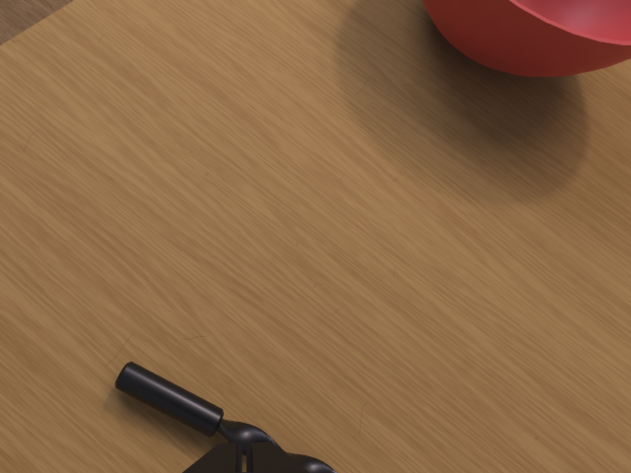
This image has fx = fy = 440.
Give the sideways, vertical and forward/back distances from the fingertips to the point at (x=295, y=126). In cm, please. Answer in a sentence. In the end effector's own frame, reaching the point at (x=295, y=126) takes a move of 3.2 centimetres to the right, 8.7 centimetres up and 18.0 centimetres forward.
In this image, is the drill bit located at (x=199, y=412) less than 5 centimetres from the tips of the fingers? no
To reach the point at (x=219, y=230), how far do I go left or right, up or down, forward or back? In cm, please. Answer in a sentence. The gripper-frame move from the fingertips to the point at (x=219, y=230) is 1.3 centimetres to the left, 3.2 centimetres up and 13.6 centimetres forward.
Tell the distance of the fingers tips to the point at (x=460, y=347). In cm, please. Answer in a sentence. The Euclidean distance from the gripper fingertips to the point at (x=460, y=347) is 17.0 centimetres.
